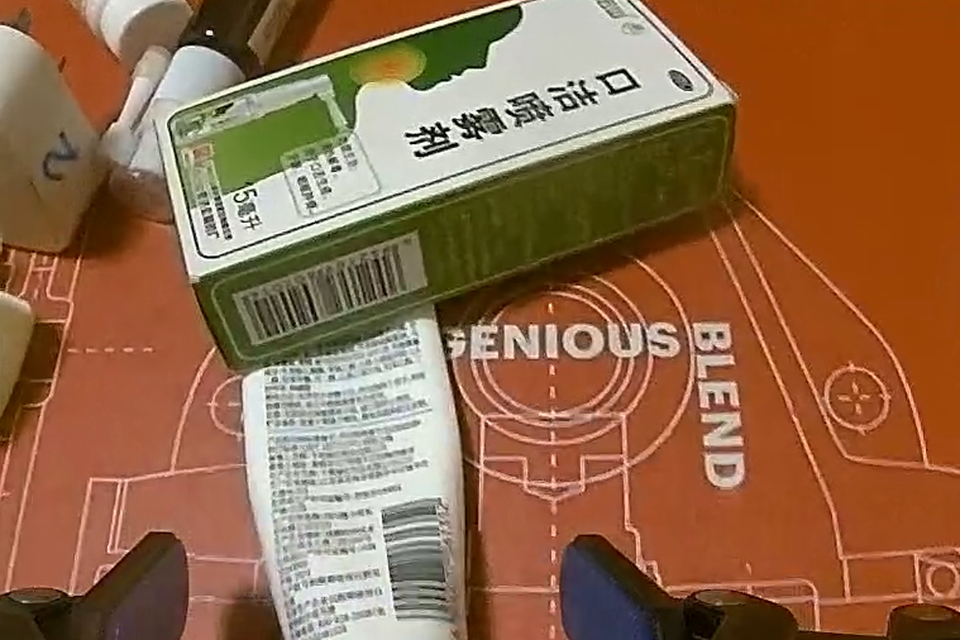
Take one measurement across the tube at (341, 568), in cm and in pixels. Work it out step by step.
True span ≈ 3.5 cm
Edge pixels: (268, 576), (465, 556)
Apparent span = sqrt((465 - 268)^2 + (576 - 556)^2) = 198 px
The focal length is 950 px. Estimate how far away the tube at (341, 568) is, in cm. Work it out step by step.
Depth = focal length * true span / apparent span = 950 * 3.5 / 198 = 16.8 cm
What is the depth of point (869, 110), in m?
0.219
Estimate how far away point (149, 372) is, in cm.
21.3
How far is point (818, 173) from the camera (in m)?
0.212
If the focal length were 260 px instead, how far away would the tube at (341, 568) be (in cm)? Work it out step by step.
Depth = focal length * true span / apparent span = 260 * 3.5 / 198 = 4.6 cm
